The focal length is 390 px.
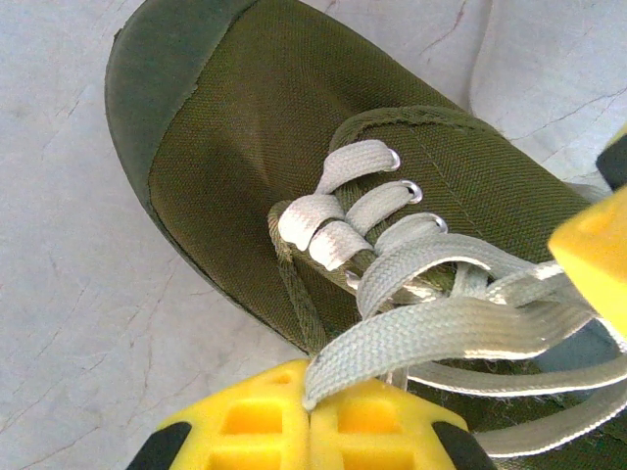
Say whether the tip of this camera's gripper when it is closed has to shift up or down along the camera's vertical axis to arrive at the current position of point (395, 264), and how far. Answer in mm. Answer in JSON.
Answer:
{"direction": "up", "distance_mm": 29}

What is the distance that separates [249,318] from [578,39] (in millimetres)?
177

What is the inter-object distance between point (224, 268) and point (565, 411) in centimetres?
10.3

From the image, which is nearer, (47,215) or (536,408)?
(536,408)

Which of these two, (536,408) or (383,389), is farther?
(536,408)

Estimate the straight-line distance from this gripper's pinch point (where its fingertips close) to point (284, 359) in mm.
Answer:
70

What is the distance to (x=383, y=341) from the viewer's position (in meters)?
0.06

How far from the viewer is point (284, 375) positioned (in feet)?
0.27

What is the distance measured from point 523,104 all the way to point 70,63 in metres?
0.20

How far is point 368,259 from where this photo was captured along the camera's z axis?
0.09 m

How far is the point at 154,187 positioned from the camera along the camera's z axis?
134 mm

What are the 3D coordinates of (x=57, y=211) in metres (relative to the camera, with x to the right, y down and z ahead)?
(-0.114, -0.011, 0.173)

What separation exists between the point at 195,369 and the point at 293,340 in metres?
0.06

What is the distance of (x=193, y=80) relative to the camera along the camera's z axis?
0.431 ft

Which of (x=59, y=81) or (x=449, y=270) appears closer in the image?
(x=449, y=270)

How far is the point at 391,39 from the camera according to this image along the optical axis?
16.3 cm

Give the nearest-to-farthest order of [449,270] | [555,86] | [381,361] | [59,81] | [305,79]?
[381,361], [449,270], [305,79], [555,86], [59,81]

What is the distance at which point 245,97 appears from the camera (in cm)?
12.7

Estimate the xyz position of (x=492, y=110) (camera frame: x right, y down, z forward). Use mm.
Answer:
(76, -52, 157)

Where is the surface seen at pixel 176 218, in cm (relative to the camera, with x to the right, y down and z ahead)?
(-4.6, -0.6, 13.4)

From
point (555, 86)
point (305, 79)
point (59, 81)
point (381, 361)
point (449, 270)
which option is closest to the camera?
point (381, 361)

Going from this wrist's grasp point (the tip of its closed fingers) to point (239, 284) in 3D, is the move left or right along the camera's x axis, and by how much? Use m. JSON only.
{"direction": "left", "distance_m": 0.024}

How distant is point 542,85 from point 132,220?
182 mm

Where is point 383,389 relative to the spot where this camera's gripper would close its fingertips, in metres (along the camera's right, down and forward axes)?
(0.014, -0.005, -0.018)

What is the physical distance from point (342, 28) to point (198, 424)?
125 mm

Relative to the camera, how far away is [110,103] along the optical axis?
0.446 ft

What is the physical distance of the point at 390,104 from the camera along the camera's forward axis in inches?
4.65
